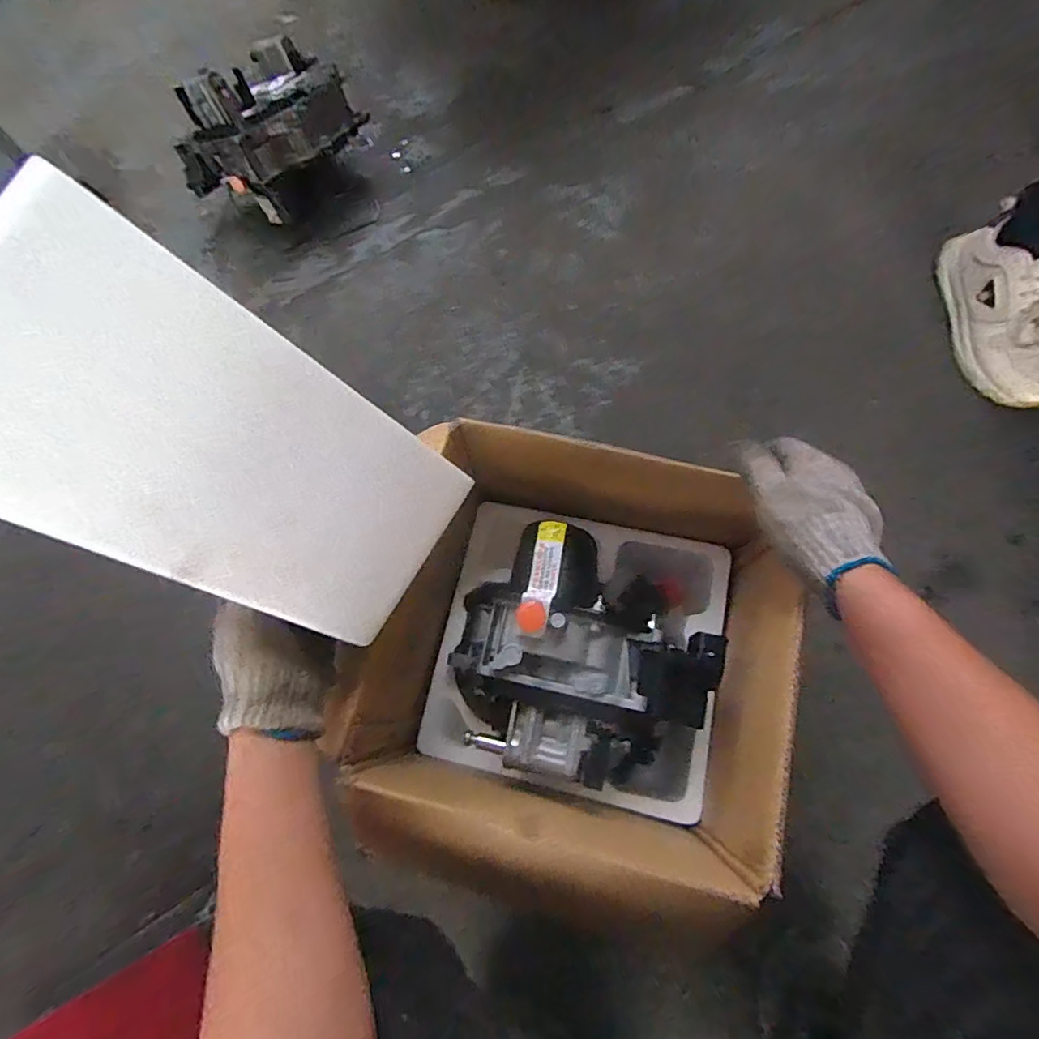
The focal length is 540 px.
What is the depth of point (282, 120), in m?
0.808
